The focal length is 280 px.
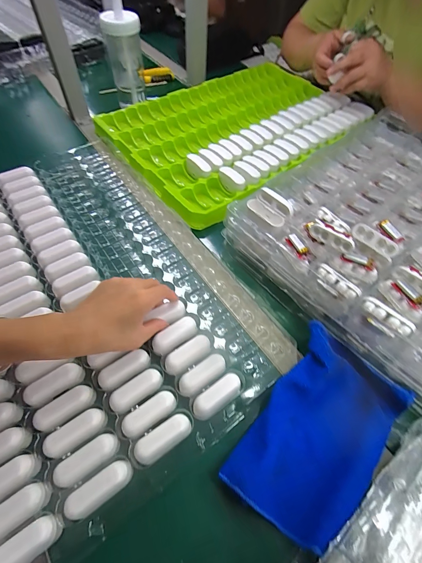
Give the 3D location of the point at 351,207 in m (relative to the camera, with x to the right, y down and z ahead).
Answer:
(0.241, -0.127, 0.480)

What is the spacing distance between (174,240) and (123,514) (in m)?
0.361

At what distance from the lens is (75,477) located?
0.911 ft

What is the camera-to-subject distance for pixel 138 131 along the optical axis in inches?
25.25

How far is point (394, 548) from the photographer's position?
0.755ft

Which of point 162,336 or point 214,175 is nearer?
point 162,336

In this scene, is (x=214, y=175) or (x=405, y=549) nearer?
(x=405, y=549)

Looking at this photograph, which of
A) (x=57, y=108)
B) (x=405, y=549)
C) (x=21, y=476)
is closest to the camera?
(x=405, y=549)

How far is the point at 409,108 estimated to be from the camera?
0.620 m

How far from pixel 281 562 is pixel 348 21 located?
1050mm

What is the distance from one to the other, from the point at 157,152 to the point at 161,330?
1.398 feet

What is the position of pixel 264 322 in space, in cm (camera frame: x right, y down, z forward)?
(7.6, 5.8, 39.8)

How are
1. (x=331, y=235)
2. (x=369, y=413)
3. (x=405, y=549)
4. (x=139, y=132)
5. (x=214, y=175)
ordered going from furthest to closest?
(x=139, y=132), (x=214, y=175), (x=331, y=235), (x=369, y=413), (x=405, y=549)

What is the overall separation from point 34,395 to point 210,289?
0.258 metres

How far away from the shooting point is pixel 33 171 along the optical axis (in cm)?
52.8

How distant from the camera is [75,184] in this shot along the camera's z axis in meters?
0.546

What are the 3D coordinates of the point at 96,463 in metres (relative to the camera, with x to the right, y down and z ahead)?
(-0.116, 0.184, 0.284)

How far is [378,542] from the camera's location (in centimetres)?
22.9

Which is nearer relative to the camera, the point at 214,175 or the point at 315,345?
the point at 315,345

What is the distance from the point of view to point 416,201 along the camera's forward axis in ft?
1.601

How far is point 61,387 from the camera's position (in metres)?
0.323

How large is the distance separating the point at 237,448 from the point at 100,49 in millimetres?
1157

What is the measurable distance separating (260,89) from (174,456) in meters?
0.840
